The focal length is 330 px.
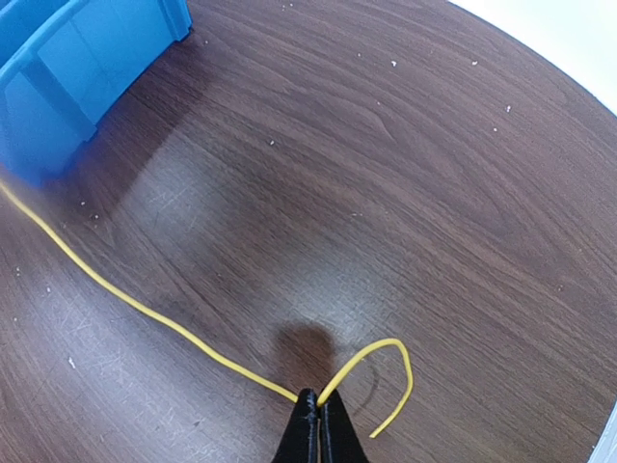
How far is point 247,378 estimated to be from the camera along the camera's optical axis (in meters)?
0.181

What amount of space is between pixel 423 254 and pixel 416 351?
0.063 m

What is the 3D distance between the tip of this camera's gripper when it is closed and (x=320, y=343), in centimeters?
9.7

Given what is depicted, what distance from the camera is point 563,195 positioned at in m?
0.221

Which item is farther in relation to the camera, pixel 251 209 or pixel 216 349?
pixel 251 209

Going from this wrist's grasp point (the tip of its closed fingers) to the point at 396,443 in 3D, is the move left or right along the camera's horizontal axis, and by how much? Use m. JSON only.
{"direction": "right", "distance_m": 0.049}

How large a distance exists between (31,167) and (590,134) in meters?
0.522

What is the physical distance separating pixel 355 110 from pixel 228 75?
11.6 cm

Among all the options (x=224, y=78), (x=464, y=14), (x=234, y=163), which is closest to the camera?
(x=234, y=163)

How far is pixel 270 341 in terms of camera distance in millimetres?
188

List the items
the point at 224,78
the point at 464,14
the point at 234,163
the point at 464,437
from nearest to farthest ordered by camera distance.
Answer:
1. the point at 464,437
2. the point at 234,163
3. the point at 224,78
4. the point at 464,14

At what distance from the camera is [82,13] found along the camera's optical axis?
0.165m

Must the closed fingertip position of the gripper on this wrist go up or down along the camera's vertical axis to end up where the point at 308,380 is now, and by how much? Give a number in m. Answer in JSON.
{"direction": "down", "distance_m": 0.035}

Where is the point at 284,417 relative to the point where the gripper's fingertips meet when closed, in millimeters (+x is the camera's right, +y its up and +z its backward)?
(-19, -58, -81)

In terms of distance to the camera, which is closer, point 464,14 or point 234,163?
point 234,163

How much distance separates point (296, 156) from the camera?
0.753 feet

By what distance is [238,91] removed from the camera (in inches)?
9.92

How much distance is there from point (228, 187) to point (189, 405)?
0.486ft

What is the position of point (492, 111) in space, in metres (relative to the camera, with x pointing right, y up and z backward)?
(0.158, 0.104, -0.247)

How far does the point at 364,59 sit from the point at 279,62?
0.077 meters

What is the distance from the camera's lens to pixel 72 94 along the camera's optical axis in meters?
0.201

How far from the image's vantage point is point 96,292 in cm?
19.7

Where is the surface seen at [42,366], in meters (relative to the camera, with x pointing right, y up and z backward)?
(-0.208, -0.105, -0.176)

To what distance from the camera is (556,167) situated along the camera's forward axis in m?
0.230

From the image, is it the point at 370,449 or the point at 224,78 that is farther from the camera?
the point at 224,78

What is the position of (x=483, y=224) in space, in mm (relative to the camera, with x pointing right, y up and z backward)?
(122, 4, -213)
